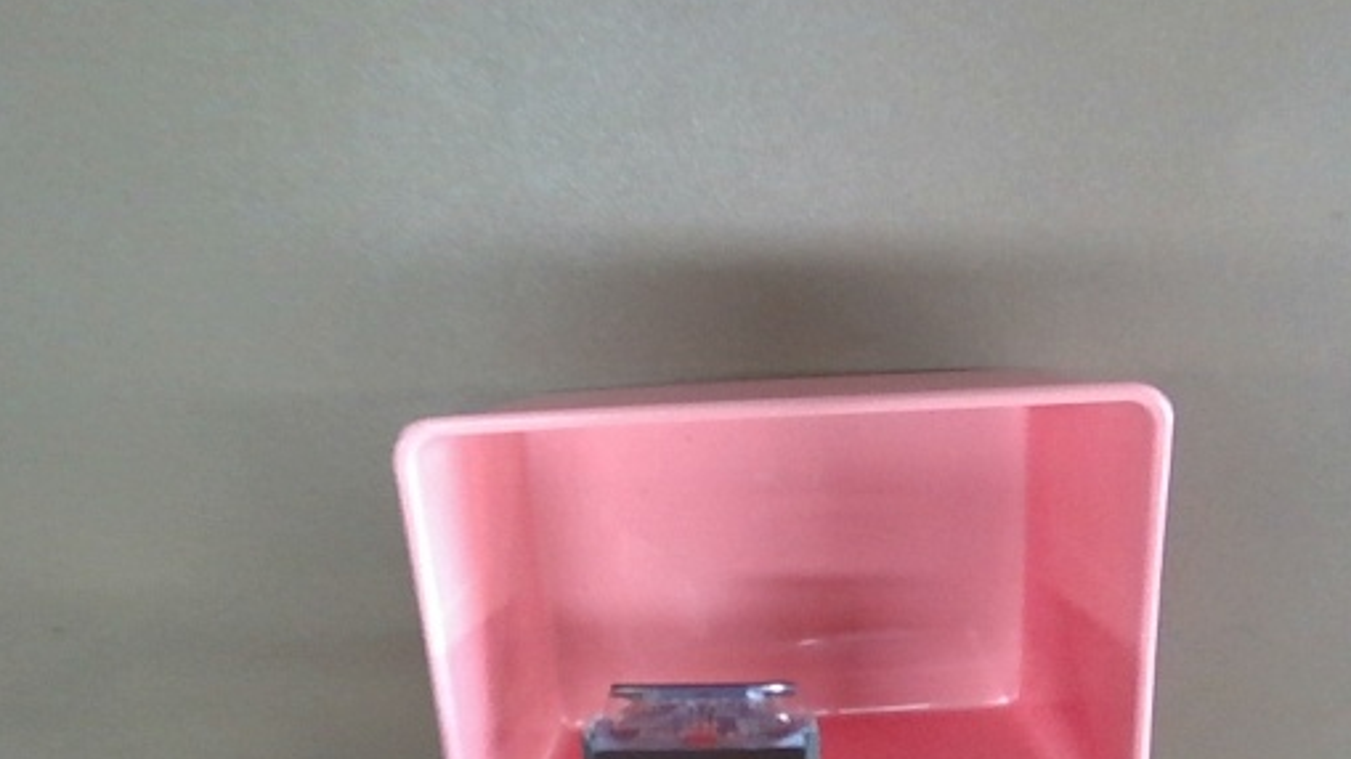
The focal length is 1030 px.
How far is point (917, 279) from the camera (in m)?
0.25
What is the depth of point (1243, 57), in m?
0.24
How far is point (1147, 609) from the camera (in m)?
0.20
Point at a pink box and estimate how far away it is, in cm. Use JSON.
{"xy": [927, 548], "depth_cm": 27.2}
